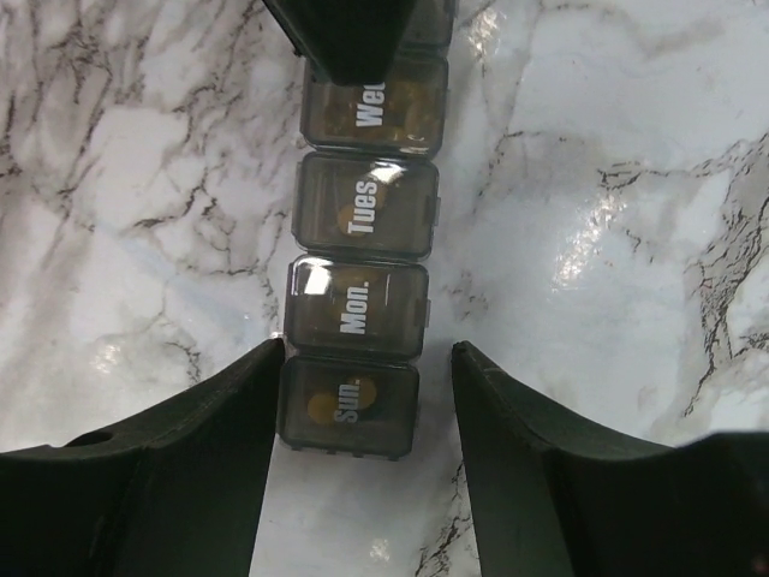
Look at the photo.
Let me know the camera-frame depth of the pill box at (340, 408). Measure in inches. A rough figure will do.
about 5 inches
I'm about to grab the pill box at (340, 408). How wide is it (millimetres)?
about 26 millimetres
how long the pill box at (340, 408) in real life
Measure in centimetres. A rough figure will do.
about 4 centimetres
